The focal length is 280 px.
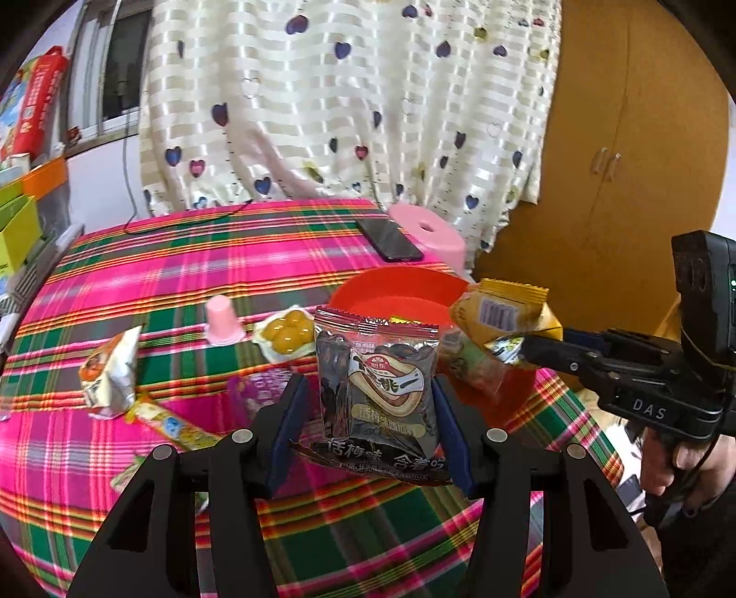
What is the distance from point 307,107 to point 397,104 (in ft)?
0.822

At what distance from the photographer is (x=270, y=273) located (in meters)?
0.381

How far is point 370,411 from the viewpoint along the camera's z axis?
0.101 metres

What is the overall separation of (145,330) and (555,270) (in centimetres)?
110.1

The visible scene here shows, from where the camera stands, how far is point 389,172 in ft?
2.574

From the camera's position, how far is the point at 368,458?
0.093 m

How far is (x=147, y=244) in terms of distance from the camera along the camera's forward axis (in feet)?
1.293

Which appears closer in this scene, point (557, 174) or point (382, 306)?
point (382, 306)

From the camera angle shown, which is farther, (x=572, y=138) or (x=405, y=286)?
(x=572, y=138)

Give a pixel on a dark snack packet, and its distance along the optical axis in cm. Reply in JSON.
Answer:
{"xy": [376, 386], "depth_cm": 10.6}

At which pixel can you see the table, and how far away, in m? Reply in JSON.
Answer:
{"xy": [183, 257], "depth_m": 0.378}

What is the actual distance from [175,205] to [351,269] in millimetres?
495

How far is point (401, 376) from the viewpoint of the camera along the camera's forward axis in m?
0.109

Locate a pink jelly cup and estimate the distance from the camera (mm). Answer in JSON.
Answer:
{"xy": [222, 319], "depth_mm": 258}

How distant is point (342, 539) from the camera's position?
0.494 ft

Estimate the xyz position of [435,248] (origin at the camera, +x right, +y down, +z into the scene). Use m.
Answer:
(0.170, -0.146, 0.663)

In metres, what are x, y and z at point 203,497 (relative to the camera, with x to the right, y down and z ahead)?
(-0.117, 0.136, 0.144)

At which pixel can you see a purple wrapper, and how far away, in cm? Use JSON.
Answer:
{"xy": [258, 391], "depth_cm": 20.2}

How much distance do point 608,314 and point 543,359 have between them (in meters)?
0.840

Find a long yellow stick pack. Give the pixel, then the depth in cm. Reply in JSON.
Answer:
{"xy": [169, 422], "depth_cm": 16.8}

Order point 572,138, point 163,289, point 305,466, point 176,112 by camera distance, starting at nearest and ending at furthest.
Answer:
point 305,466
point 163,289
point 176,112
point 572,138

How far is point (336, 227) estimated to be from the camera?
0.532 metres
